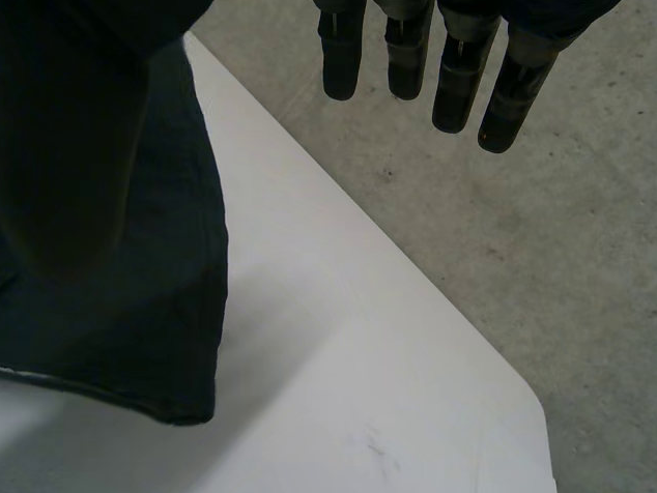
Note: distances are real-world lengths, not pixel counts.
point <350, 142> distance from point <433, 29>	21 centimetres
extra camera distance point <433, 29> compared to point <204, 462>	35 centimetres
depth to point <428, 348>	52 centimetres
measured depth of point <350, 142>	68 centimetres
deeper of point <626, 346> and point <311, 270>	point <626, 346>
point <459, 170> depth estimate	63 centimetres
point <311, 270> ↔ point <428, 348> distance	19 centimetres
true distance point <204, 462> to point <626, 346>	63 centimetres
